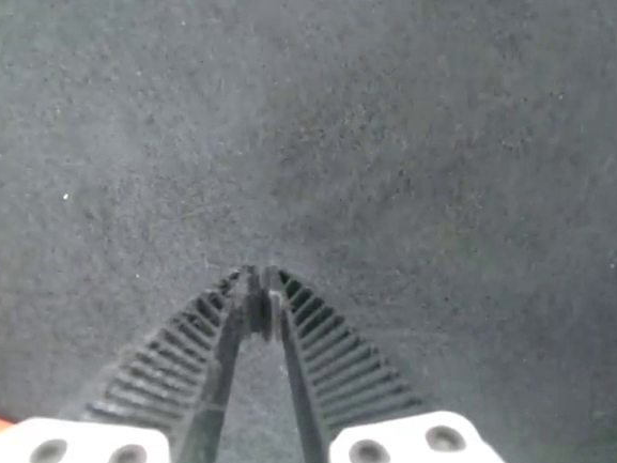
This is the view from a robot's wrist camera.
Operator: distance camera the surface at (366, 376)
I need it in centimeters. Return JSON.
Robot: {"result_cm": 9.1}
